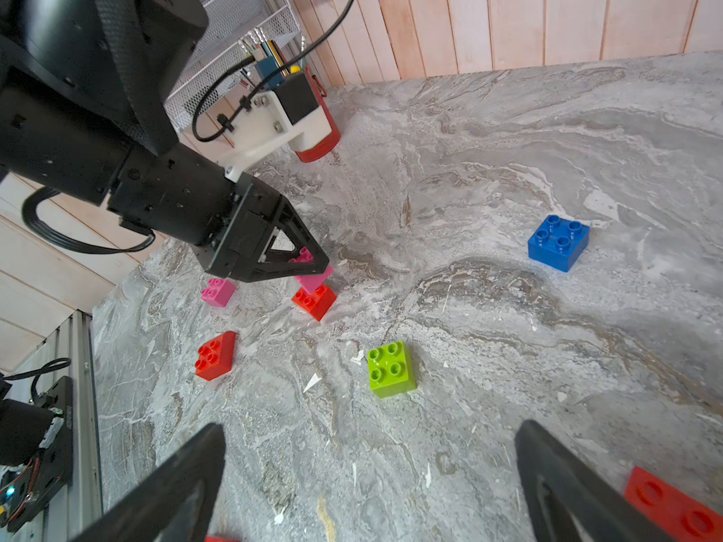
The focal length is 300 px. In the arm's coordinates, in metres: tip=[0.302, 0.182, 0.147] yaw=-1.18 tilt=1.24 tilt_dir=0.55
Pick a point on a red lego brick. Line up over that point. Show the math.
Red lego brick: at (213, 364)
Where the gripper would land: (466, 503)
Gap right in the picture ~ -0.245 m
Gap up in the picture ~ 0.122 m
Picture right, in the arm's axes = (cos(yaw), sin(yaw)) = (cos(-1.18), sin(-1.18)) = (0.381, -0.925)
Picture up, in the arm's axes = (-sin(yaw), cos(yaw)) = (0.925, 0.381)
Move = gap right * picture right + gap up * picture up = -0.245 * (0.381, -0.925) + 0.122 * (0.925, 0.381) = (0.020, 0.273) m
New position = tip + move = (0.302, 0.182) + (0.020, 0.273) = (0.322, 0.455) m
Length of the move = sqrt(0.020**2 + 0.273**2) = 0.274 m
Lined up before moving (within 0.02 m)? 0.274 >= 0.02, so no
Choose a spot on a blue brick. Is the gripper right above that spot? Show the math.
Blue brick: at (560, 240)
Where the gripper would land: (466, 503)
Gap right in the picture ~ 0.108 m
Gap up in the picture ~ 0.150 m
Picture right, in the arm's axes = (cos(yaw), sin(yaw)) = (cos(-1.18), sin(-1.18)) = (0.381, -0.925)
Picture up, in the arm's axes = (-sin(yaw), cos(yaw)) = (0.925, 0.381)
Move = gap right * picture right + gap up * picture up = 0.108 * (0.381, -0.925) + 0.150 * (0.925, 0.381) = (0.180, -0.043) m
New position = tip + move = (0.302, 0.182) + (0.180, -0.043) = (0.482, 0.139) m
Length of the move = sqrt(0.180**2 + (-0.043)**2) = 0.185 m
Lined up (within 0.02 m)? 0.185 >= 0.02, so no
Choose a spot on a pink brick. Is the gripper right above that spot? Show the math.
Pink brick: at (216, 294)
Where the gripper would land: (466, 503)
Gap right in the picture ~ -0.289 m
Gap up in the picture ~ 0.223 m
Picture right, in the arm's axes = (cos(yaw), sin(yaw)) = (cos(-1.18), sin(-1.18)) = (0.381, -0.925)
Picture up, in the arm's axes = (-sin(yaw), cos(yaw)) = (0.925, 0.381)
Move = gap right * picture right + gap up * picture up = -0.289 * (0.381, -0.925) + 0.223 * (0.925, 0.381) = (0.096, 0.352) m
New position = tip + move = (0.302, 0.182) + (0.096, 0.352) = (0.398, 0.534) m
Length of the move = sqrt(0.096**2 + 0.352**2) = 0.365 m
Lined up (within 0.02 m)? 0.365 >= 0.02, so no
